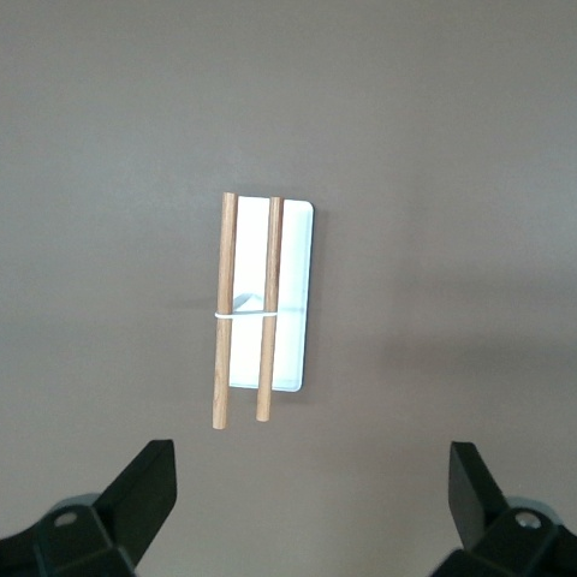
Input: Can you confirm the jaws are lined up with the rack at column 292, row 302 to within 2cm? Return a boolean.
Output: False
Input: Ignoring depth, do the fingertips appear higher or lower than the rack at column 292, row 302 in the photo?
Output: Lower
